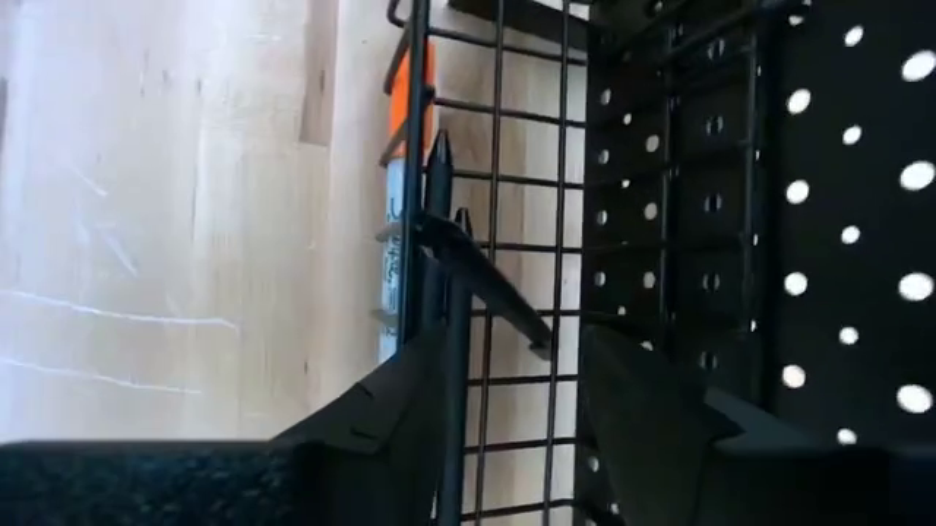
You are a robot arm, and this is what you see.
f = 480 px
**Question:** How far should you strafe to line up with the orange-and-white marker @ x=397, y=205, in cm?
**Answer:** 3.8 cm left.

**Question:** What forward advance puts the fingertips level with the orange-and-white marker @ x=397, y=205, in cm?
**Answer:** About 6.4 cm.

